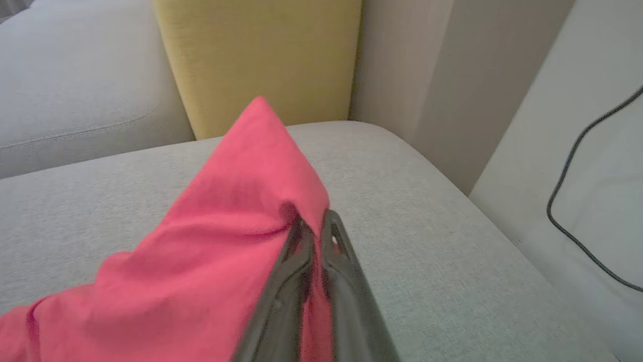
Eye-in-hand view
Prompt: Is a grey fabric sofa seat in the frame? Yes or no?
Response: Yes

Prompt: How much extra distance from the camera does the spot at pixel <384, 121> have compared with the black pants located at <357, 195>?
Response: Black pants not visible

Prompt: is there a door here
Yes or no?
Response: No

